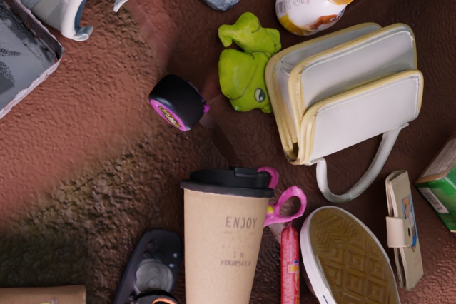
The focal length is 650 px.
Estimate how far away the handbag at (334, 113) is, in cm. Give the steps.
Edge pixels: (343, 28), (343, 203)
True size ≈ 18.5 cm
Size in pixels = 203 − 28 = 175 px
Depth = focal length × true size ÷ size in pixels = 650 × 18.5 ÷ 175 = 68.7 cm
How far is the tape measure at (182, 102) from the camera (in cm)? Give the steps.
Edge pixels: (157, 82), (199, 121)
True size ≈ 5.7 cm
Size in pixels = √((199 − 157)² + (121 − 82)²) = 57 px
Depth = focal length × true size ÷ size in pixels = 650 × 5.7 ÷ 57 = 65.0 cm
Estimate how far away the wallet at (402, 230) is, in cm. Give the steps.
Edge pixels: (391, 172), (409, 291)
True size ≈ 12.7 cm
Size in pixels = √((409 − 391)² + (291 − 172)²) = 120 px
Depth = focal length × true size ÷ size in pixels = 650 × 12.7 ÷ 120 = 68.8 cm
